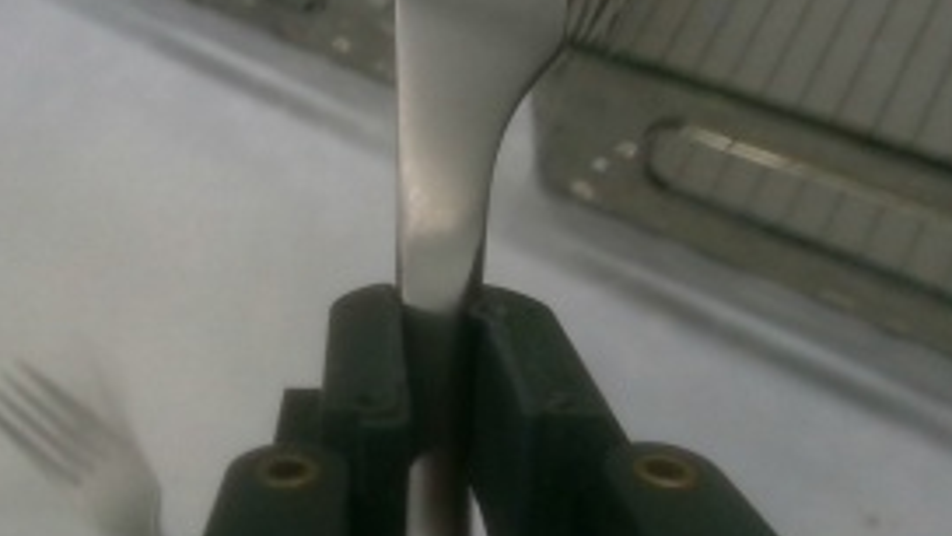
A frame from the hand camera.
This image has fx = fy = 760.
Query: With the gripper opened to 6 centimetres, will the fork at [75, 443] fit between the fingers? (yes/no)
Result: yes
